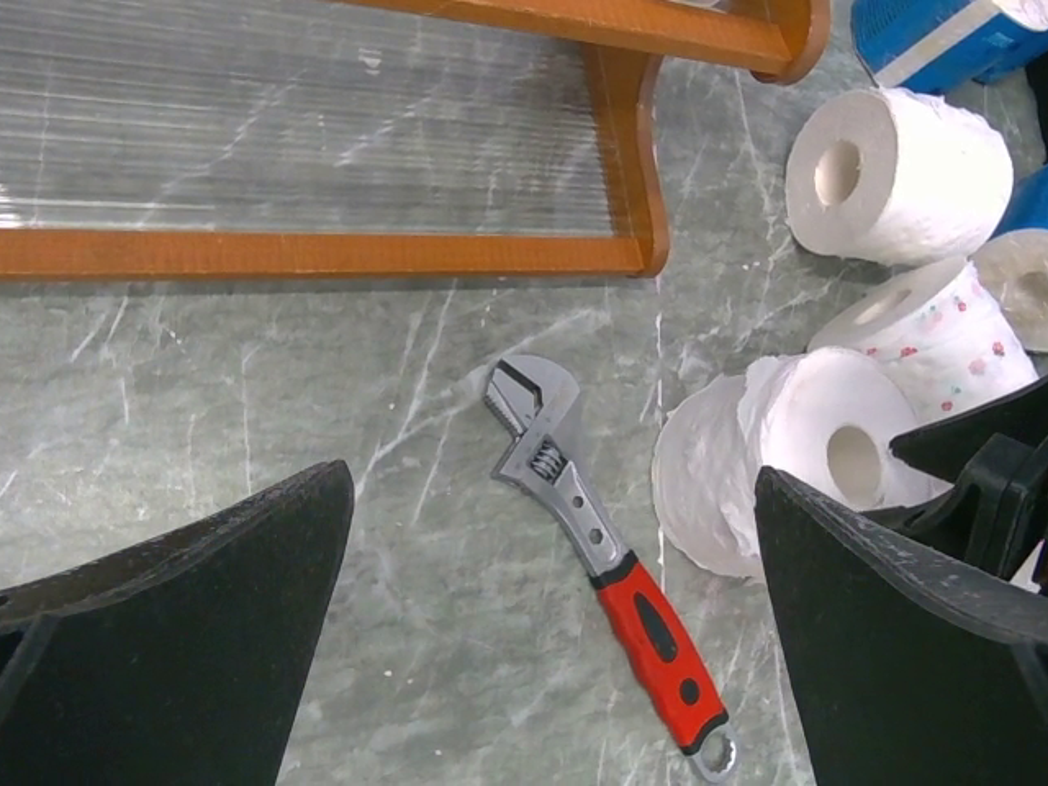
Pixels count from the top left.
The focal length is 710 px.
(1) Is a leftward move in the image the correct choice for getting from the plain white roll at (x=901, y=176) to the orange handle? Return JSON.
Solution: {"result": "yes"}
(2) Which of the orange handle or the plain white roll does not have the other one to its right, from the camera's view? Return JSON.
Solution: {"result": "the plain white roll"}
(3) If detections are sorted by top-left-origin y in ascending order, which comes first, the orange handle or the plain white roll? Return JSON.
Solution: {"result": "the plain white roll"}
